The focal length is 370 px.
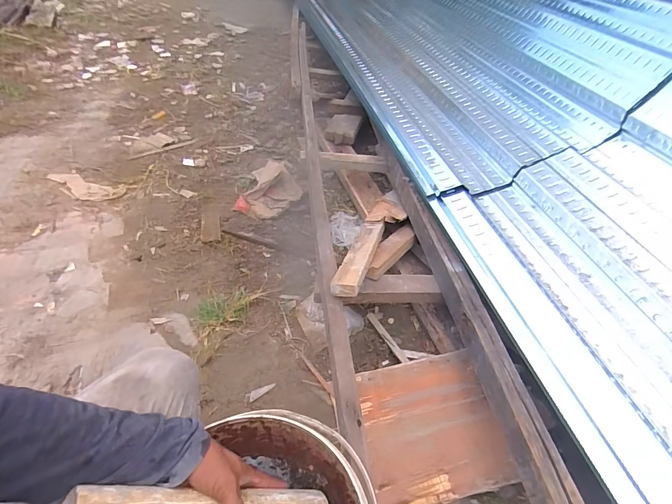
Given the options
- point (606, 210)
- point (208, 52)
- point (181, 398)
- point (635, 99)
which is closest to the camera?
point (181, 398)

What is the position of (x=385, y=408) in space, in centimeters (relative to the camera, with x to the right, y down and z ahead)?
(11.7, 36.3, 84.4)

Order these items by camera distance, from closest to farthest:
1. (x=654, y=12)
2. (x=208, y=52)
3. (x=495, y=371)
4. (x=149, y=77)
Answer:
(x=495, y=371) → (x=654, y=12) → (x=149, y=77) → (x=208, y=52)

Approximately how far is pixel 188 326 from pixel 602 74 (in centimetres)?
140.8

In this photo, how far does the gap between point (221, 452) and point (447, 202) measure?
2.647ft

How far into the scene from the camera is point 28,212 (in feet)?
4.182

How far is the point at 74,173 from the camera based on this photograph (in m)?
1.430

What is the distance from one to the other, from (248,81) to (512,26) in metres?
1.397

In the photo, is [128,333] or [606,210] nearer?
[606,210]

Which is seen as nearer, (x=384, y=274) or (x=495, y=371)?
(x=495, y=371)

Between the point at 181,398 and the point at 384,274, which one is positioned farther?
the point at 384,274

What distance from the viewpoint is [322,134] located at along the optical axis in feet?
5.216

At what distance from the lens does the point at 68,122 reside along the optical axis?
1.640 metres

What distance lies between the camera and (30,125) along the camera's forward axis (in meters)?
1.622

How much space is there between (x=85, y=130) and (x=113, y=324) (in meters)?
1.032

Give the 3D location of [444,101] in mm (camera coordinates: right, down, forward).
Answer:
(402, -551, 1353)

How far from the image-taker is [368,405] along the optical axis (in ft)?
2.807

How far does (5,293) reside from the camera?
3.399 feet

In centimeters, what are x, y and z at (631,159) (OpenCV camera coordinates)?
(81.1, -25.4, 97.2)

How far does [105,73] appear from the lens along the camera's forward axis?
212.1 cm

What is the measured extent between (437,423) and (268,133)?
142.2cm

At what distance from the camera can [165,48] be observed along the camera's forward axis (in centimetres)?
235.6

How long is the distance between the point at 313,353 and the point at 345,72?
1.540m
